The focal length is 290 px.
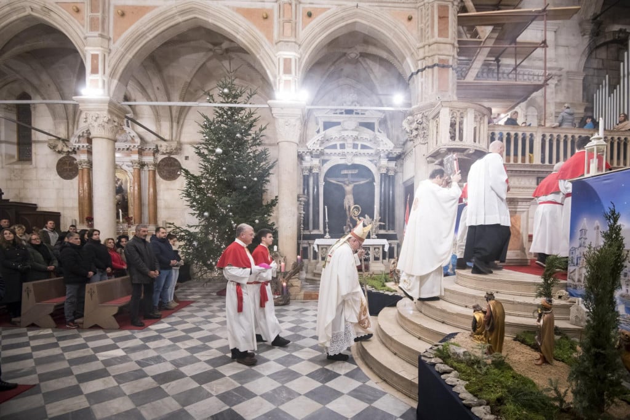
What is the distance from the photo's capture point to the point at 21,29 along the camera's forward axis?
26.0 ft

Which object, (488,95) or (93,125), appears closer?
(93,125)

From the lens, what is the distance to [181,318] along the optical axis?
552cm

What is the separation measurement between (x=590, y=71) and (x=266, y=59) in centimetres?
1153

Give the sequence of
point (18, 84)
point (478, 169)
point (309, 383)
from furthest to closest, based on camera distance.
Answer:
1. point (18, 84)
2. point (478, 169)
3. point (309, 383)

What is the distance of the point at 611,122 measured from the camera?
918cm

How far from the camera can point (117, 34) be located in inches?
296

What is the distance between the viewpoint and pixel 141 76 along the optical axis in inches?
423

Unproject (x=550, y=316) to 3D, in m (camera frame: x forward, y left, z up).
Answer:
(2.41, -1.96, -0.89)

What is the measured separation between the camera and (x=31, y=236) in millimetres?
5586

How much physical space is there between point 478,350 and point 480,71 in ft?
35.0

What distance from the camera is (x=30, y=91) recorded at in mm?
11008

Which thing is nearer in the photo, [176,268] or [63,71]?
[176,268]

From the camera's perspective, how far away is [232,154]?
7605 mm

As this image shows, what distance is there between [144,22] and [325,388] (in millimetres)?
9270

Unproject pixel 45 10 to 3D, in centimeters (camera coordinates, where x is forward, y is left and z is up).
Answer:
(737, 687, 508)

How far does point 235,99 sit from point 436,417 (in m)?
7.87

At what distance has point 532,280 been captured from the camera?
3.46m

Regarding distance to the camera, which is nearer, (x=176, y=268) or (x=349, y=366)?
(x=349, y=366)

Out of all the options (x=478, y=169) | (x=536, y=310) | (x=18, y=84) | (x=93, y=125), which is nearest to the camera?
(x=536, y=310)

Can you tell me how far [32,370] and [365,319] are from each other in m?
4.12

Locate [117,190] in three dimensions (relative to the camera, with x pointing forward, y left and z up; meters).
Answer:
(11.38, 7.75, 0.76)

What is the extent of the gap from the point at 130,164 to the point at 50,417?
1056 centimetres
